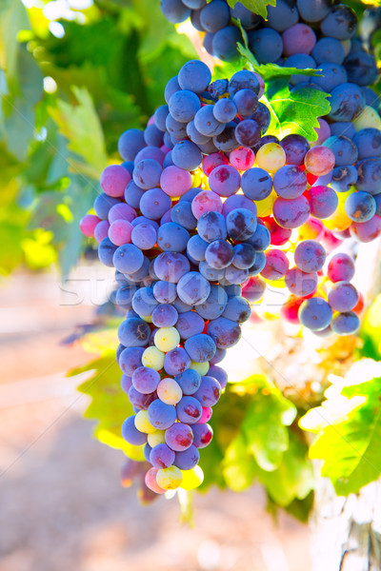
The blue grape @ (346,102) is at a depth of 25.9 cm.
The green leaf @ (108,403) is at a depth of 33.1 cm.
Seen from the camera, the spot at pixel (363,455) lies at a depth of 28.9 cm.
The distance from the camera to the spot at pixel (211,273) is 24.2 cm.
